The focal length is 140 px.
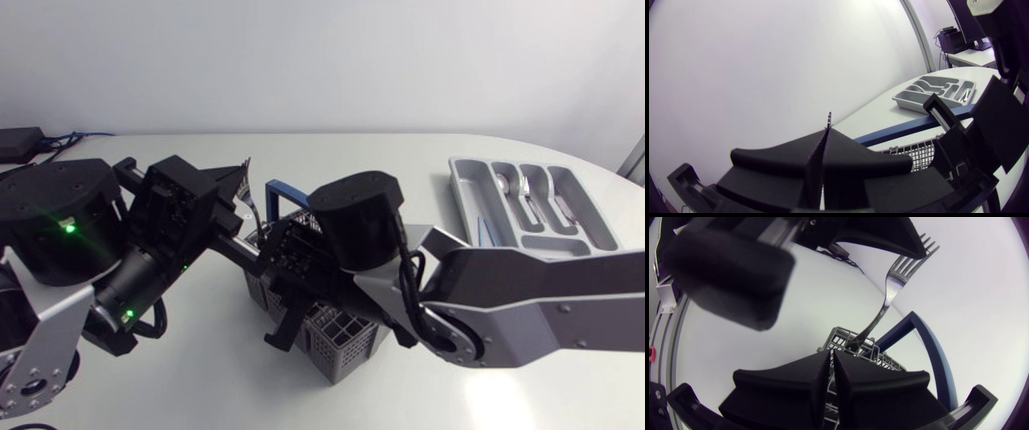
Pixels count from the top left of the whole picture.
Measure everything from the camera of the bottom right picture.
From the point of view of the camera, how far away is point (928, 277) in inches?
21.24

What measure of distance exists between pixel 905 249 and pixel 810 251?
30.31 inches

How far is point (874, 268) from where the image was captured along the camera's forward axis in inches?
31.58

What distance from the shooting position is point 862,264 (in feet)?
2.89

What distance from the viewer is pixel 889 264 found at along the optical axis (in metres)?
0.71

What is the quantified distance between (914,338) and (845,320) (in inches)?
15.06

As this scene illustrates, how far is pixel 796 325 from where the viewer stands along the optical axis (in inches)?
12.51

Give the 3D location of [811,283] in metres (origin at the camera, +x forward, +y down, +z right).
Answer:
(0.481, -0.122, -0.079)

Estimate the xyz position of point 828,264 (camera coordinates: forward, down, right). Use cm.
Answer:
(68.9, -27.7, -2.3)

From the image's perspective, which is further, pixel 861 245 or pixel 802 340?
pixel 861 245

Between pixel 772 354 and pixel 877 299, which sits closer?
pixel 772 354

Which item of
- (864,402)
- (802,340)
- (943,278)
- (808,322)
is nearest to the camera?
(864,402)

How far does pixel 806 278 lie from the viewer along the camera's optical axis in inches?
19.37

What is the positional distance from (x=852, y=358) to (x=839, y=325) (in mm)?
312

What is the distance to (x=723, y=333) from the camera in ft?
0.69

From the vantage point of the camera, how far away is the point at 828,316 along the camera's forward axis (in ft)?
1.30

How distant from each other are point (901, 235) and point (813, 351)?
270 mm
